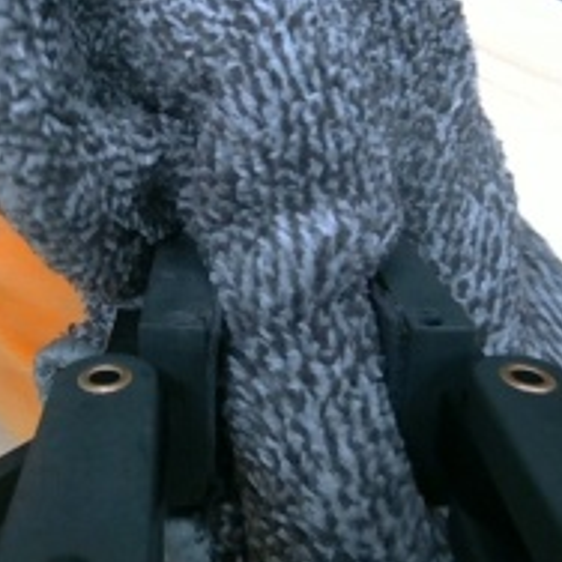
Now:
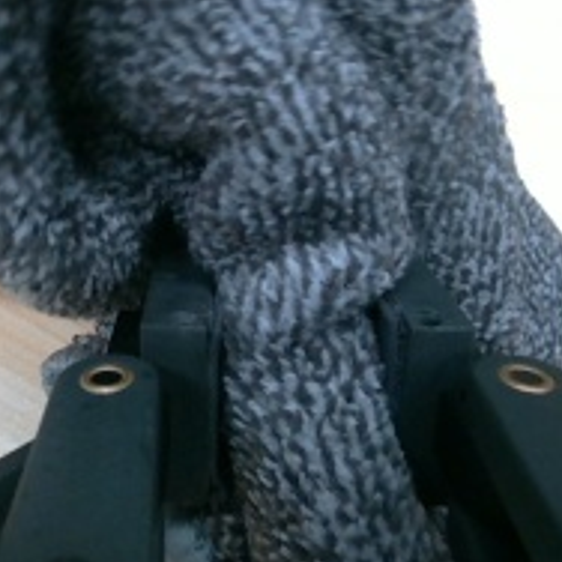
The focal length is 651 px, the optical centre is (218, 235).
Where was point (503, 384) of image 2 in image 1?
on the gripper
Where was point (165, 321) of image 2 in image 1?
on the gripper
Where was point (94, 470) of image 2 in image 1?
on the gripper
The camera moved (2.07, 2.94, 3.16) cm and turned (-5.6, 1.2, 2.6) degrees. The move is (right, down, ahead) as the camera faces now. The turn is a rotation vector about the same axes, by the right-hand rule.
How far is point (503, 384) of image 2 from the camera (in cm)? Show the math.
Same point in image 1: it moves with the camera, so can't triangulate
Depth by eye ≈ 6.9 cm
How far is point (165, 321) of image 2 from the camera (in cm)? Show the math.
Same point in image 1: it moves with the camera, so can't triangulate
Depth by eye ≈ 7.2 cm
